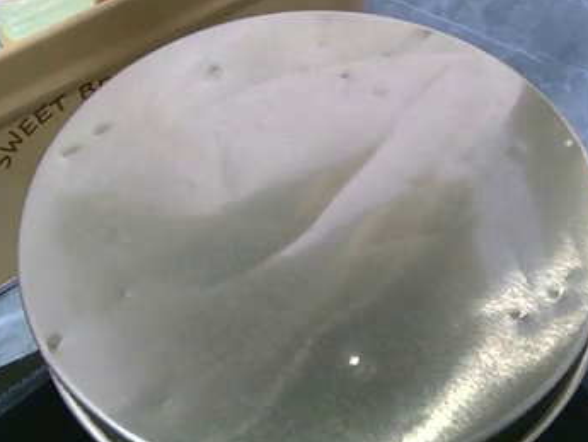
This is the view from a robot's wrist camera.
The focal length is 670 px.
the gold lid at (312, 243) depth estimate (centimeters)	8.7
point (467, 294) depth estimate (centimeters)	8.1
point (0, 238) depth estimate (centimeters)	15.6
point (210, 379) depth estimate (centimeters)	7.8
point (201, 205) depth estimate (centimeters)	9.2
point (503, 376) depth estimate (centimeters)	7.5
